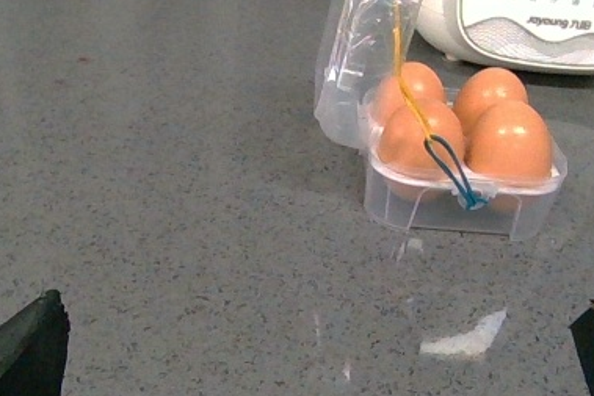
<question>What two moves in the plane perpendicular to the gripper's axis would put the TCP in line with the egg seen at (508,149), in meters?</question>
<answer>right by 0.111 and down by 0.070</answer>
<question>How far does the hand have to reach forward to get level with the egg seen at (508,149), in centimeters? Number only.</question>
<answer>19.7</answer>
